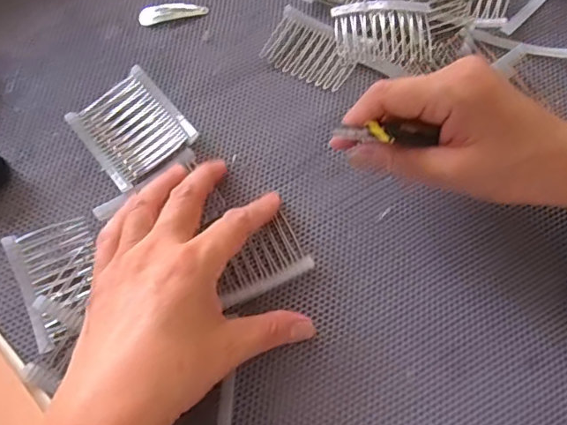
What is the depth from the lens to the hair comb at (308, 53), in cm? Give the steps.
Edges: (272, 30), (353, 71)
Actual size parallel to the image plane ≈ 6.1 cm
Size in pixels = √((353 - 272)² + (71 - 30)²) = 91 px
Focal length ≈ 520 px
Distance from the camera = focal length · actual size / size in pixels = 520 · 6.1 / 91 = 34.9 cm
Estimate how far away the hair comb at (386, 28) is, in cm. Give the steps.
Edges: (333, 32), (430, 32)
Actual size parallel to the image plane ≈ 6.5 cm
Size in pixels = 430 - 333 = 97 px
Distance from the camera = focal length · actual size / size in pixels = 520 · 6.5 / 97 = 34.8 cm
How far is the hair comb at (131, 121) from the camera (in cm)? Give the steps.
Edges: (107, 90), (163, 162)
Actual size parallel to the image plane ≈ 5.6 cm
Size in pixels = √((163 - 107)² + (162 - 90)²) = 91 px
Distance from the camera = focal length · actual size / size in pixels = 520 · 5.6 / 91 = 32.0 cm
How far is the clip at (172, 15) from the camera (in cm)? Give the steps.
Edges: (138, 22), (208, 8)
Actual size parallel to the image plane ≈ 5.0 cm
Size in pixels = √((208 - 138)² + (22 - 8)²) = 71 px
Distance from the camera = focal length · actual size / size in pixels = 520 · 5.0 / 71 = 36.6 cm
